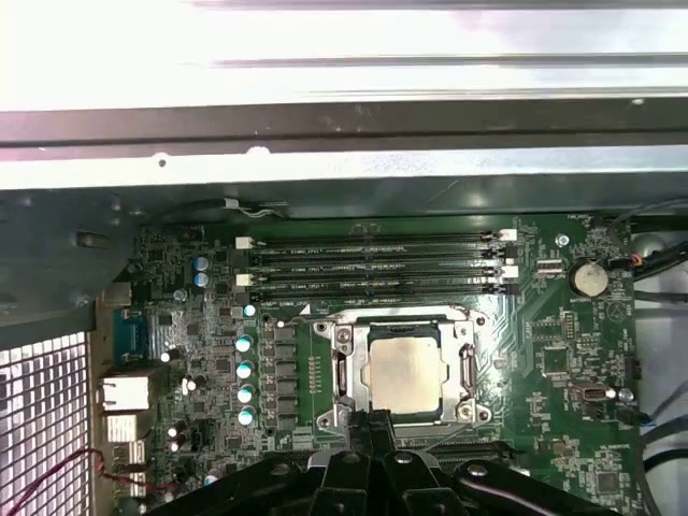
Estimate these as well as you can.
**Report the point-to-point distance between the point at <429, 415> and the point at <464, 264>. In millimeters, please. No need to be exact.**
90 millimetres

**Report the point-to-point distance between the point at <510, 445> and the point at <493, 266>. In millimeters, please. No need to be exact.**
108 millimetres

**Report the point-to-point distance between the point at <433, 433> and the point at <576, 29>. In millimeters, please. No need to be exact.**
273 millimetres

**Given the point at <433, 433> and the point at <568, 128>, return the one farther from the camera.**
The point at <433, 433>

